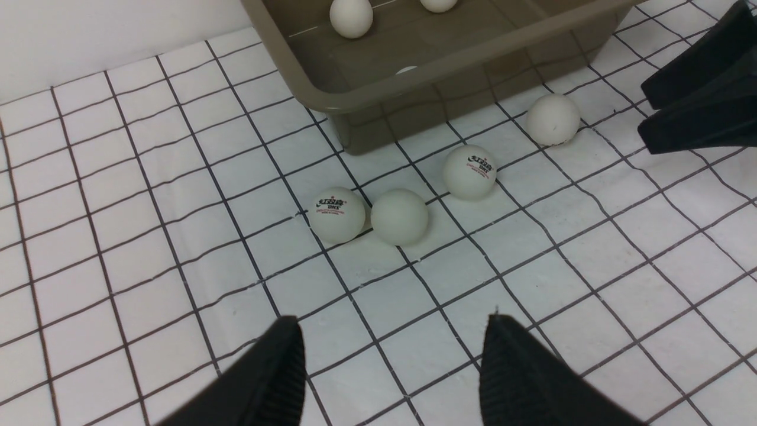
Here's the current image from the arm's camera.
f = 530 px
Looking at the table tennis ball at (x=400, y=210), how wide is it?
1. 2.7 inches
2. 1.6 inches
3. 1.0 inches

2. 1.6 inches

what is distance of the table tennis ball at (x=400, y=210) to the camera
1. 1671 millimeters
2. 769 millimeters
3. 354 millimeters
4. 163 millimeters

3. 354 millimeters

